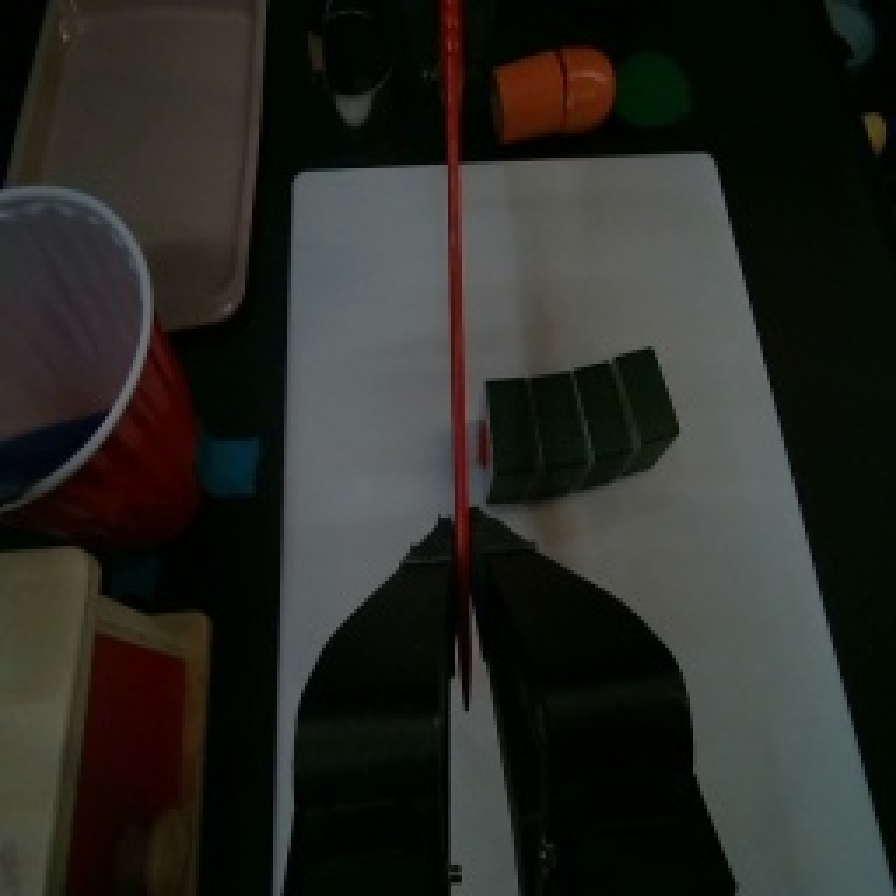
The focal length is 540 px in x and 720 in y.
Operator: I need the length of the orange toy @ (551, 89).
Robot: approximately 7.3 centimetres
